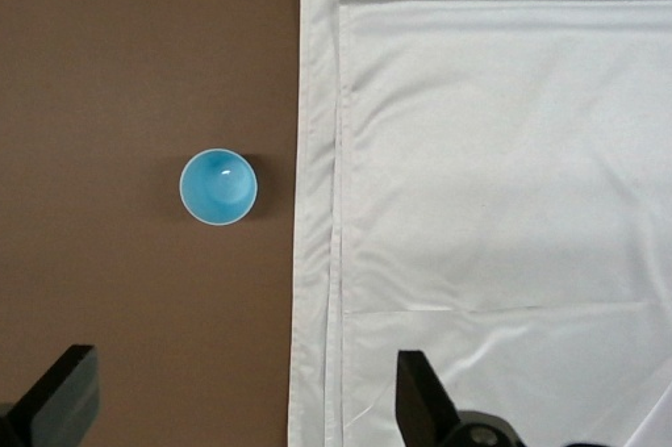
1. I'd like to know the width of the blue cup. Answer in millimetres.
85
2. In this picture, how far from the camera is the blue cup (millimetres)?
587
